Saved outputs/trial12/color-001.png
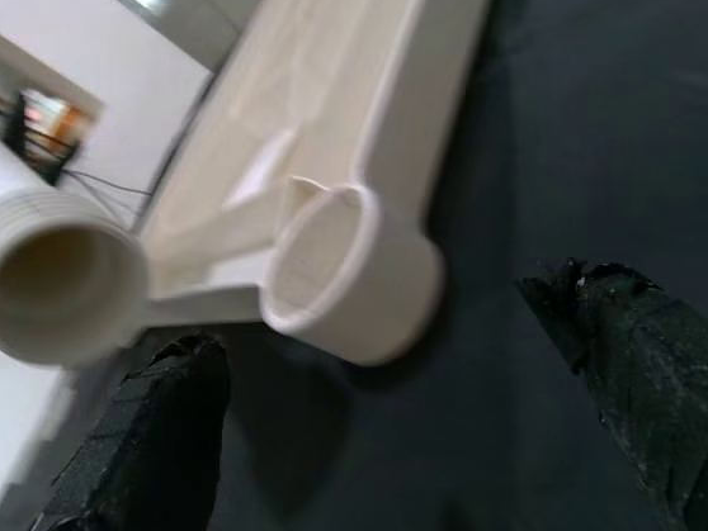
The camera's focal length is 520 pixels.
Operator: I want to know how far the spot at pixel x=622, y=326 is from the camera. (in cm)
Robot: around 7.9 cm
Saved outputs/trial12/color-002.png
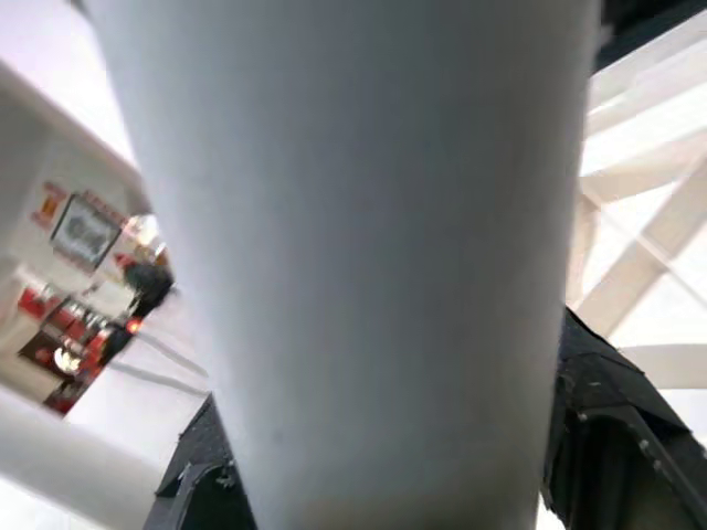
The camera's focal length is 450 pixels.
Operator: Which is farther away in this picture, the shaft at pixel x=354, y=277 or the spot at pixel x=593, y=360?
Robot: the spot at pixel x=593, y=360
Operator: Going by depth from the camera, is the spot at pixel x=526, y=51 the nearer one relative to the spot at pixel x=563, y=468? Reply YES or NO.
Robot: YES
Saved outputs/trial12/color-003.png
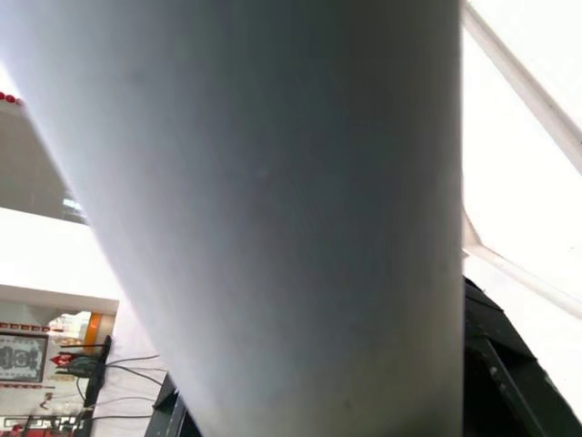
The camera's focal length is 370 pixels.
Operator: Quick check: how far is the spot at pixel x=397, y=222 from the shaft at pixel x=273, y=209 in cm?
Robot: around 1.8 cm
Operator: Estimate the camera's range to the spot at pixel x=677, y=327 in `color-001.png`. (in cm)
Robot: around 7.2 cm
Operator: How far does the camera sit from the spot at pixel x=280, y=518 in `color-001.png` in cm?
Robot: around 21.2 cm
